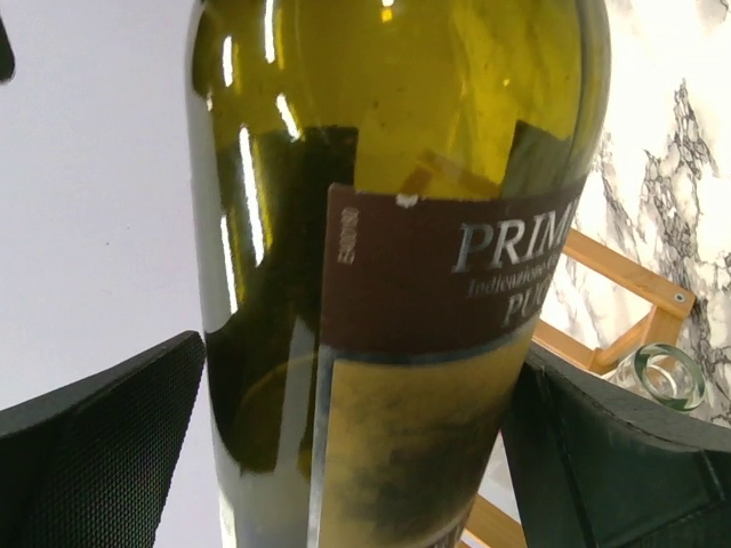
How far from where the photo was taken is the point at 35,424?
7.9 centimetres

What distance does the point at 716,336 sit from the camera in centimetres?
33.3

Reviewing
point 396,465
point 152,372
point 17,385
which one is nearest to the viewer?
point 396,465

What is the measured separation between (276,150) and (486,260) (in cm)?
3.4

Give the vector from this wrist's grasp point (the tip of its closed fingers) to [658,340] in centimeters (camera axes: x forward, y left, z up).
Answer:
(18.6, -20.7, -2.5)

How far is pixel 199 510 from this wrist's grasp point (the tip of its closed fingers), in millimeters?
599

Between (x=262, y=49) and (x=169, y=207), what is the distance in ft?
1.996

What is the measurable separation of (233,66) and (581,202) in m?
0.455

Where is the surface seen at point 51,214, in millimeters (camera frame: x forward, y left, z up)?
(594, 378, 72)

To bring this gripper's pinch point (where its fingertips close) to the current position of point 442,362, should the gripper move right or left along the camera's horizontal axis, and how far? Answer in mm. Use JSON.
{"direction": "right", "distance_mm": 19}

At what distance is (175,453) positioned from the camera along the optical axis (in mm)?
127

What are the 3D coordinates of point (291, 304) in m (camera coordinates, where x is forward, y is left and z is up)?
(0.080, 0.012, -0.005)

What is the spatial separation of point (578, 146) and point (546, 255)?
0.017 meters

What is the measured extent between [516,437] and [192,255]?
573mm

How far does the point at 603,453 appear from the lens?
82 mm

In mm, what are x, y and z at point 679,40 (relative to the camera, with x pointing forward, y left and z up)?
(335, -214, 159)

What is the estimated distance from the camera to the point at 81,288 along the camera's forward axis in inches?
23.65

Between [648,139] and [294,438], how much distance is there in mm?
386

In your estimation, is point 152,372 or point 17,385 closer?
point 152,372

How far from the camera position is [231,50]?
0.070 metres

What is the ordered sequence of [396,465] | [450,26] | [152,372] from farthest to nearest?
[152,372] → [396,465] → [450,26]

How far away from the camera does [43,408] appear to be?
8.7 centimetres

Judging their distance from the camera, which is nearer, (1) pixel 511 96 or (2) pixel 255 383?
(1) pixel 511 96

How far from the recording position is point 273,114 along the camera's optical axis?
0.069m

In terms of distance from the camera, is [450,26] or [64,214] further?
[64,214]

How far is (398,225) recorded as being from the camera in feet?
0.225

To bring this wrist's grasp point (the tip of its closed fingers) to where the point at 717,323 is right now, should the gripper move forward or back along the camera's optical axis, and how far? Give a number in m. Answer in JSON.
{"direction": "forward", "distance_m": 0.182}
